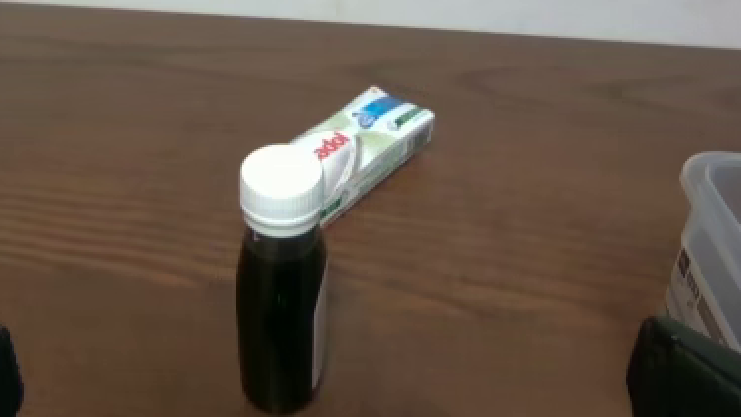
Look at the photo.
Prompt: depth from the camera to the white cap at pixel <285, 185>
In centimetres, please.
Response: ~22.7 cm

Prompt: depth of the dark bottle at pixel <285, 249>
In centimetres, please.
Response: ~23.4 cm

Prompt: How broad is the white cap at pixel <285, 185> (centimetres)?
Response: ~2.9 cm

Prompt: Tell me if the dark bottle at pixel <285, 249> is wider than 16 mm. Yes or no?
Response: yes

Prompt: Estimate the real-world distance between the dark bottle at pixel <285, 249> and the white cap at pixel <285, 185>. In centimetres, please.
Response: ~2.4 cm

